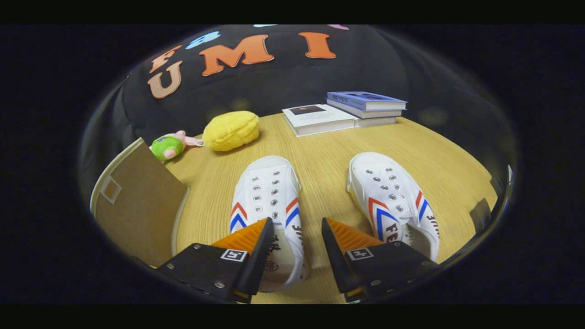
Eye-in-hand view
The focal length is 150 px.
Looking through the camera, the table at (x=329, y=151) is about 11.4 in away.
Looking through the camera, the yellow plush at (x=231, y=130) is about 12.5 in away.
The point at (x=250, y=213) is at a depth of 6.0 in.
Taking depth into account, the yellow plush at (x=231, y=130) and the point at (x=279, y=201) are 10.0 in apart.
